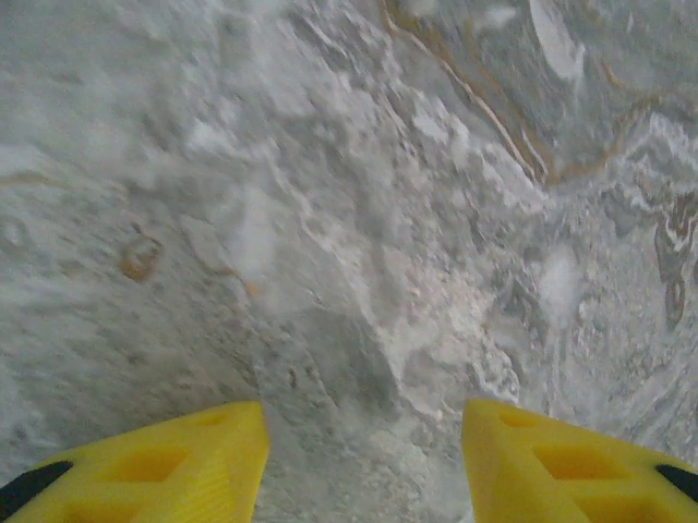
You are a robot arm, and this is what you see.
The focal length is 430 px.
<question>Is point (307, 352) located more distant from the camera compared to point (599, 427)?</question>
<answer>No.</answer>
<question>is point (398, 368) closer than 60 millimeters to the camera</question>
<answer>No.</answer>
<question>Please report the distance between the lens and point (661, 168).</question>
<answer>Roughly 140 millimeters.</answer>
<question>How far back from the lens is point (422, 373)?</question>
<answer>Roughly 110 millimeters.</answer>
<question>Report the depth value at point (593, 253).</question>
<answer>Roughly 131 millimeters.</answer>
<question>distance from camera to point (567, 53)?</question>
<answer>Roughly 121 millimeters.</answer>
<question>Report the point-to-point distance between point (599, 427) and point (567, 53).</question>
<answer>Roughly 116 millimeters.</answer>
